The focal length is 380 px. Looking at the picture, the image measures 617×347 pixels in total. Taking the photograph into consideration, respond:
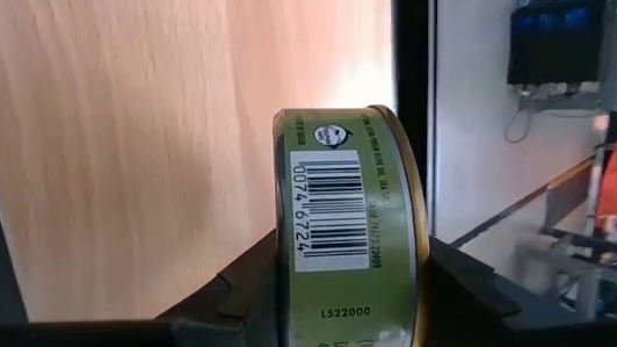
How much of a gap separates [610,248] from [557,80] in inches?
64.25

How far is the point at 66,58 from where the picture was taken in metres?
0.128

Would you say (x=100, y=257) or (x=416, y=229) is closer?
(x=416, y=229)

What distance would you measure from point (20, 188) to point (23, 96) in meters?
0.030

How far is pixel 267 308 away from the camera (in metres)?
0.071

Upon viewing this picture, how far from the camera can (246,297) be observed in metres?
0.066

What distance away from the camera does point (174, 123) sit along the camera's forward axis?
156 mm

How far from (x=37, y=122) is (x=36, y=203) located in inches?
1.07

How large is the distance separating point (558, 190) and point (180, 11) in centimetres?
401.0

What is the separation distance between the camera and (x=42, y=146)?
12.7 cm

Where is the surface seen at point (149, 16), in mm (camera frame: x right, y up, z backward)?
(-60, 59, -144)

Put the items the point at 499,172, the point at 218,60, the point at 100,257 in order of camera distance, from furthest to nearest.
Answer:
the point at 499,172
the point at 218,60
the point at 100,257

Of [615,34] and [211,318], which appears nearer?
[211,318]

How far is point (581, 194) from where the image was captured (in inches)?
152.21

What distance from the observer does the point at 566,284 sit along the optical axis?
3237 mm

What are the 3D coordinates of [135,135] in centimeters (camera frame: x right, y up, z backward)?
(-6.6, 1.5, -14.5)

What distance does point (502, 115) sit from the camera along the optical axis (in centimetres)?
248.3
